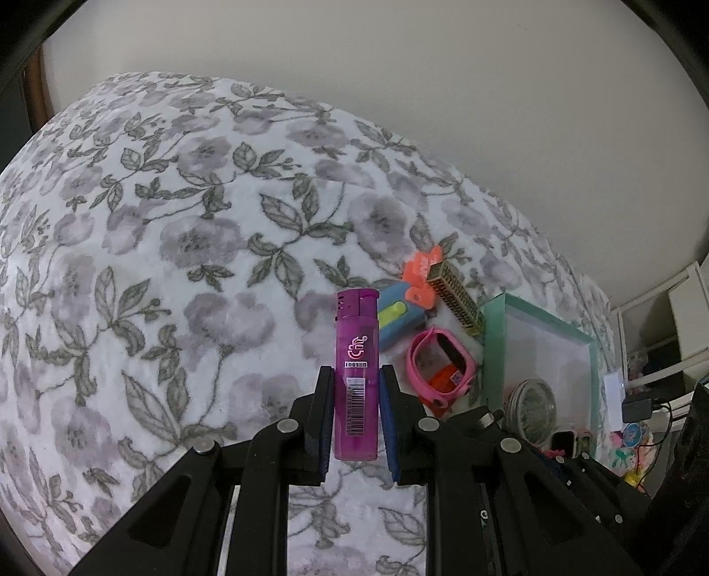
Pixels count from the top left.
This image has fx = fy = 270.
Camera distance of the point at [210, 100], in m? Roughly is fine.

0.26 m

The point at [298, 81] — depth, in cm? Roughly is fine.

31 cm

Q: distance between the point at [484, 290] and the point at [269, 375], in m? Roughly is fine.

0.23 m

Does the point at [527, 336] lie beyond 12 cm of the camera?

yes

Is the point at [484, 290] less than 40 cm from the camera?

yes

